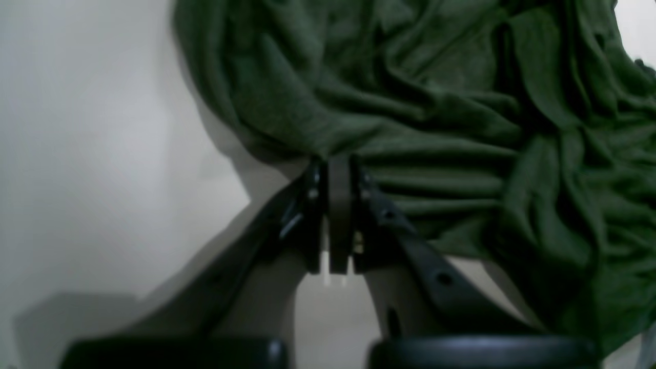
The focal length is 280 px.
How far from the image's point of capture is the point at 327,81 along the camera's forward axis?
0.14 metres

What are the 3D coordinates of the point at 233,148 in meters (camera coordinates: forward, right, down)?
(0.128, -0.046, -0.018)

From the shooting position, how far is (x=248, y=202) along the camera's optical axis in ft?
0.42

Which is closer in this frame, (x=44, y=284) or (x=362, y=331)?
(x=44, y=284)

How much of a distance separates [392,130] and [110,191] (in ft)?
0.42

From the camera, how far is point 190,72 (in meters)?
0.13

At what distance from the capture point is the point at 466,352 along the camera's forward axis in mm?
41

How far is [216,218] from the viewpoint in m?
0.12

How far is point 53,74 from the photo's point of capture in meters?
0.11

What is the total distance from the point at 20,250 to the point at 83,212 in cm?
2.3

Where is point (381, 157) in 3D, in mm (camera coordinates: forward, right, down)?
(138, 24, -15)

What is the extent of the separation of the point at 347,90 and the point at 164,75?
0.08 meters

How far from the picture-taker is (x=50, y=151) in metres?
0.10

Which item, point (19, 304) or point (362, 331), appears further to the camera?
point (362, 331)

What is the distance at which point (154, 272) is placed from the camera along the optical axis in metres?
0.11

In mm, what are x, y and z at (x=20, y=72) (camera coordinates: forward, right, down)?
(104, -121, -45)

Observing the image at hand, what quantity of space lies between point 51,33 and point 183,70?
4.9 centimetres

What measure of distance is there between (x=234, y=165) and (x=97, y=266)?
65 millimetres

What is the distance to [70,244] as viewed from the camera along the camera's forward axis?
0.10m
